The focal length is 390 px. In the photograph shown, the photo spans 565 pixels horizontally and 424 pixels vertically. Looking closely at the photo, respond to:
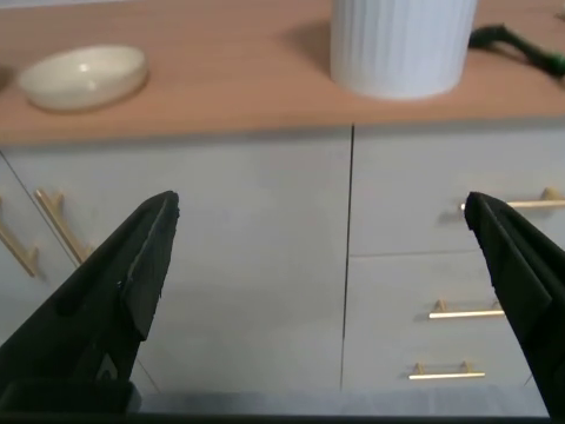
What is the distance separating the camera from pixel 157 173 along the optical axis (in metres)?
0.437

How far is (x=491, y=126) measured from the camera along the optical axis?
38.3cm

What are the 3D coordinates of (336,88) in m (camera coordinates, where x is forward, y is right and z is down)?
(0.404, 0.057, -0.130)

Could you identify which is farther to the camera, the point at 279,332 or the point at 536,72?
the point at 279,332

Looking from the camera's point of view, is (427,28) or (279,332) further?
(279,332)

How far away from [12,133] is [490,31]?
53.5 centimetres

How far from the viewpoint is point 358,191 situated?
447 mm

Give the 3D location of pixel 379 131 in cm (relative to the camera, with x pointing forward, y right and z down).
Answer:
(39.3, 10.1, -8.3)

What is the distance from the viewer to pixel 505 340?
0.665m

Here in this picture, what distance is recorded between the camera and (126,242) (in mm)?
96

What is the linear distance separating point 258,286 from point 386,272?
0.619 feet

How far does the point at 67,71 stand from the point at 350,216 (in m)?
0.377

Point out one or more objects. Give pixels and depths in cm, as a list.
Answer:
- ribbed white holder (401,45): 34.0 cm
- dish (84,75): 45.8 cm

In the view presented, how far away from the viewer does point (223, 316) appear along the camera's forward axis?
25.05 inches

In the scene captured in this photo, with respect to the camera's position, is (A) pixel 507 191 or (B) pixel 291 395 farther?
(B) pixel 291 395

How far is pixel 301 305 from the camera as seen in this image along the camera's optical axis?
1.988 feet

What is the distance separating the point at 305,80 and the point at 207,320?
42.3 centimetres

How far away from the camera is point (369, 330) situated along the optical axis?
650 mm
